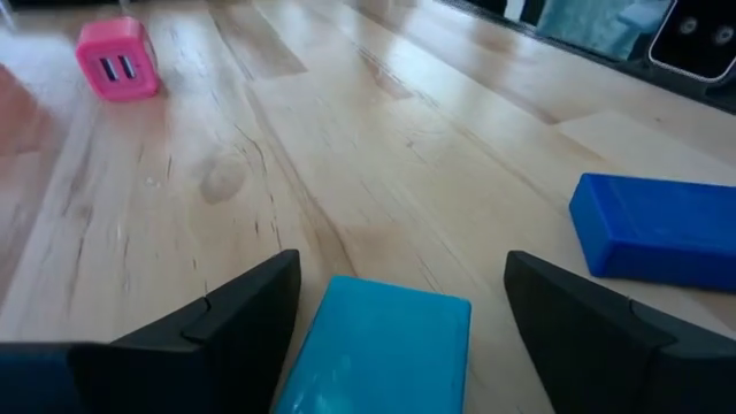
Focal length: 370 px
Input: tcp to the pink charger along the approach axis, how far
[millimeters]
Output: 100 mm.
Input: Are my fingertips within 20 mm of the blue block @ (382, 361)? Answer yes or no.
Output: No.
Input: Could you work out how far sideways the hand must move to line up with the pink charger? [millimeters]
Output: Left: 136 mm.
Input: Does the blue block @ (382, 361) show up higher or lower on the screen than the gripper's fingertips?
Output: Lower.
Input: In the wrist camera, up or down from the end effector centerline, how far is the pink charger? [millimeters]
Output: Up: 65 mm.
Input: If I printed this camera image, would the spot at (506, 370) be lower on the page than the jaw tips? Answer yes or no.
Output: Yes.
